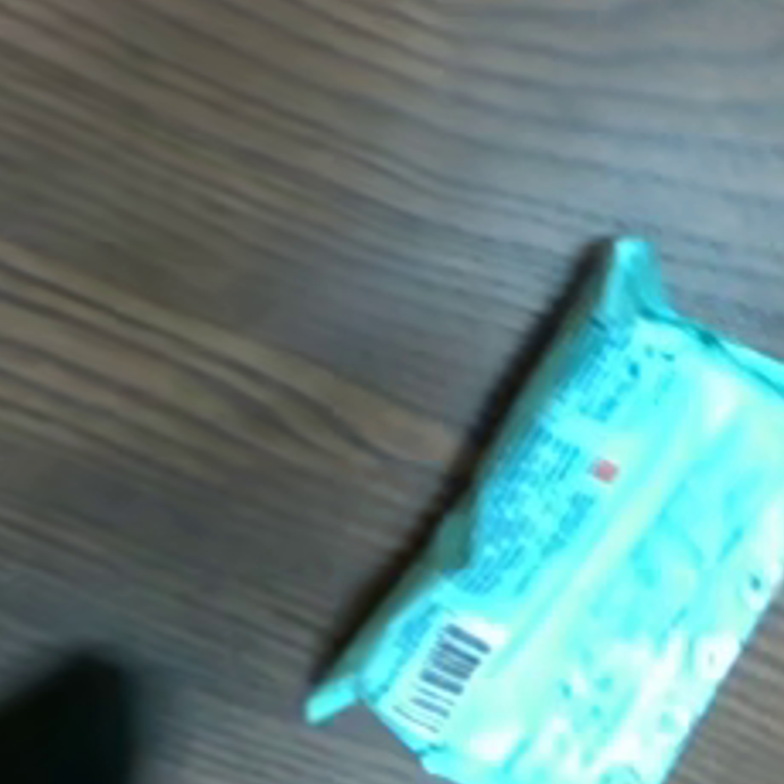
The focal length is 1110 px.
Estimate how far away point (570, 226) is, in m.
0.263
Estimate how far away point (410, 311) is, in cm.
25.8
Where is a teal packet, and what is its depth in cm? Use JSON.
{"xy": [557, 635], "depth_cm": 24.5}
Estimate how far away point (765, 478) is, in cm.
24.3
